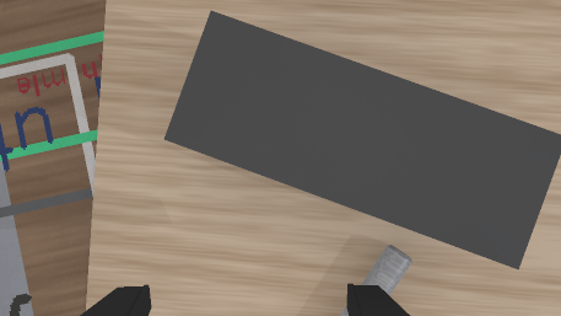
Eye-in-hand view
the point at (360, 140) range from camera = 13.4 centimeters
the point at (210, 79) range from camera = 13.6 centimeters
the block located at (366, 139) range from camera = 13.4 centimeters
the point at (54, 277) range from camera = 18.7 centimeters
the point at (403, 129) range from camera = 13.4 centimeters
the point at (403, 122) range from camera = 13.4 centimeters
